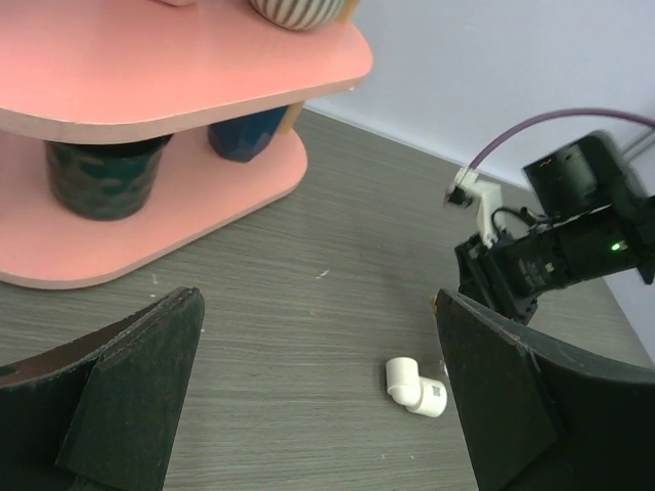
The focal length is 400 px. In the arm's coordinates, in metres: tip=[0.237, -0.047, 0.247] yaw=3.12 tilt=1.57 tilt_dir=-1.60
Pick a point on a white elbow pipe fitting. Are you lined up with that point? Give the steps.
White elbow pipe fitting: pixel (422, 394)
Spot straight below the gripper: (187, 445)
Offset right in the image ≈ 0.213 m
Offset up in the image ≈ 0.061 m
Image right, in the arm's axes = (cos(yaw), sin(yaw)) = (cos(3.12), sin(3.12)) = (-1.000, 0.022)
Image up, in the arm's axes = (-sin(yaw), cos(yaw)) = (-0.022, -1.000)
Move = offset right · image right + offset up · image up = 0.213 · (-1.000, 0.022) + 0.061 · (-0.022, -1.000) = (-0.214, -0.056) m
Target = tip + move = (0.237, -0.047) + (-0.214, -0.056) = (0.023, -0.103) m
Length of the move = √((-0.214)² + (-0.056)²) = 0.221 m
Lined up (within 0.02 m)? 0.221 ≥ 0.02, so no
